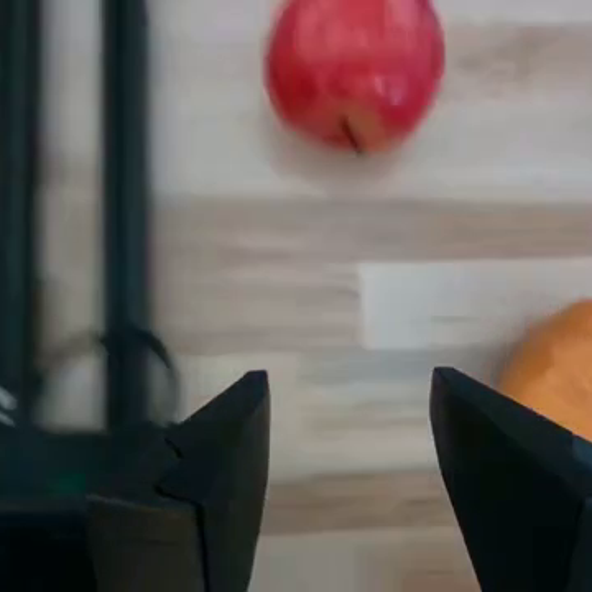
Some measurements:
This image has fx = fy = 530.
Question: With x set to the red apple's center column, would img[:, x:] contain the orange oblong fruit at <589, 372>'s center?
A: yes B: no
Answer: A: yes

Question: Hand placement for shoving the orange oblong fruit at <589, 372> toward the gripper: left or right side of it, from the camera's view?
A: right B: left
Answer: A: right

